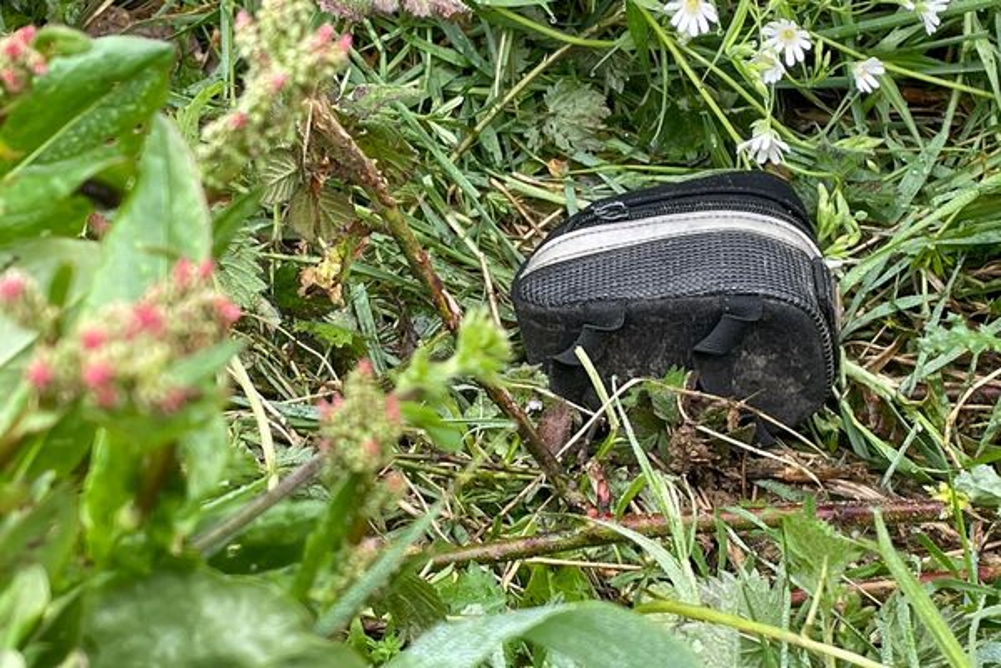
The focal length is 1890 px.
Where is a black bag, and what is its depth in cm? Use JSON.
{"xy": [686, 293], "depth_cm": 97.7}
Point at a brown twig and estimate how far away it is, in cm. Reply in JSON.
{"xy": [661, 526], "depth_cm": 87.7}
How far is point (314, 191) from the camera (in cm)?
93.1
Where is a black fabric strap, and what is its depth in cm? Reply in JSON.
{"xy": [724, 339], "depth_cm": 96.9}
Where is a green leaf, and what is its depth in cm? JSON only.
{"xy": [154, 221], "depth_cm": 52.0}
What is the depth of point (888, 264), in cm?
106.4
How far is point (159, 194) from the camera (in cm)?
52.1
